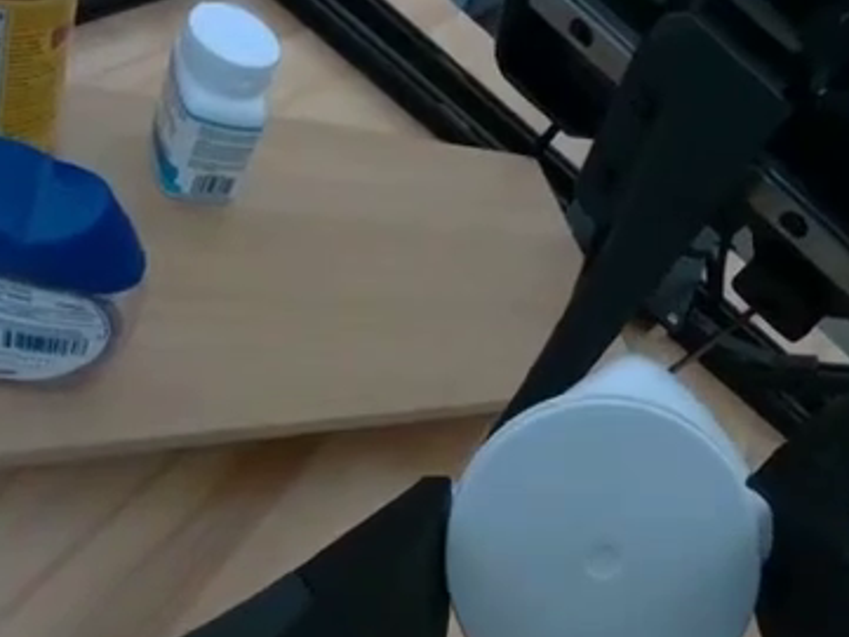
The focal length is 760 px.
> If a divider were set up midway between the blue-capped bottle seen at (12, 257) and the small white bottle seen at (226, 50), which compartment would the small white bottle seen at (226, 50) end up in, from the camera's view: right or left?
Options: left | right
right
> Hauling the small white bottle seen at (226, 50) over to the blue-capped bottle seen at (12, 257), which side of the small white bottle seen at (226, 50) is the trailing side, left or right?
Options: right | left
right
